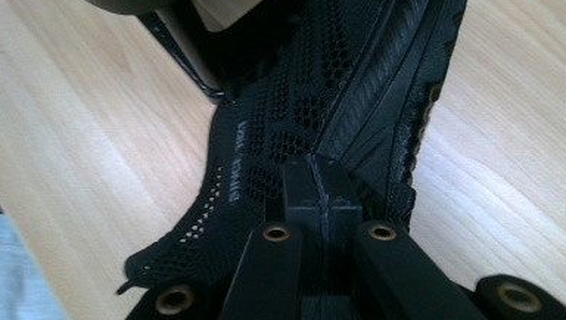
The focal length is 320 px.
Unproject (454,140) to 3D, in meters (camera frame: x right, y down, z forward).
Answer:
(0.103, -0.011, 0.190)

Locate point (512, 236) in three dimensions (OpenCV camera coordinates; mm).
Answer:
(126, 42, 175)

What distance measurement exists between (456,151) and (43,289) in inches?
10.44

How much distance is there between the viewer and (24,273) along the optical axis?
201 millimetres

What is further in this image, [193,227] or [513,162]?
[513,162]

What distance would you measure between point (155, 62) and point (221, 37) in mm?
52

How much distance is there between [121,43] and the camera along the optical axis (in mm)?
230

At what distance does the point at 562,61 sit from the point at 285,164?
0.684ft

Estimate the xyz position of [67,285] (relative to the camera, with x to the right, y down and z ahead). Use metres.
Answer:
(-0.131, 0.076, 0.194)

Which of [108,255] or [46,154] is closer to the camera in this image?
[108,255]

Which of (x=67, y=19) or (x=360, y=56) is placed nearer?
(x=360, y=56)

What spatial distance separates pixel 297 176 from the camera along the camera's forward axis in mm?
88

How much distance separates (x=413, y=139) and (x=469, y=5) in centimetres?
17.8

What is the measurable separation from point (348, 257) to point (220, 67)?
0.139 metres

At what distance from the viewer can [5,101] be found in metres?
0.229

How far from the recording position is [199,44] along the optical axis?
0.158 m

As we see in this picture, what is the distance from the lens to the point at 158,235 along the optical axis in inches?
7.68

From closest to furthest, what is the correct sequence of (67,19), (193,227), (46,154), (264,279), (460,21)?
(264,279)
(460,21)
(193,227)
(46,154)
(67,19)

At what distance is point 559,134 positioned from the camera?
0.607 ft

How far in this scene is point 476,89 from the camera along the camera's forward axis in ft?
0.644

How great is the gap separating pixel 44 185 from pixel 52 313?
8.0 cm

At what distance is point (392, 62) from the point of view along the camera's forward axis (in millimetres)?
109

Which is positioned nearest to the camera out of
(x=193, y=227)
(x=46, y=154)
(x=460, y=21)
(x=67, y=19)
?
(x=460, y=21)
